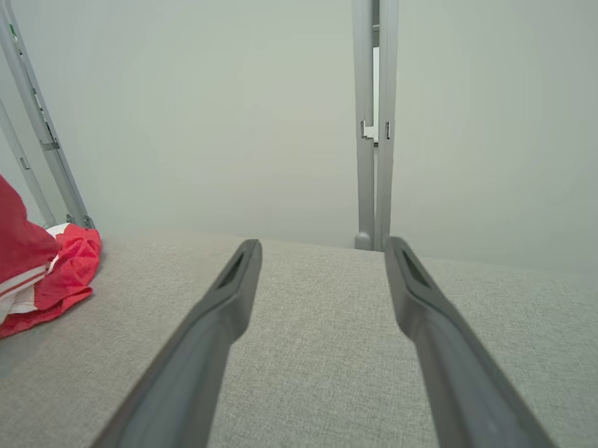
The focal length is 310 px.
[request] Which is more close to camera, the point at (x=463, y=330) or the point at (x=161, y=315)?
[reply] The point at (x=463, y=330)
[request] Give me the range from the camera to the point at (x=440, y=37).
[reply] 53.3cm
[request] Tell me how far into the scene the point at (x=590, y=427) sits, measured from the camera.
[reply] 18.4cm
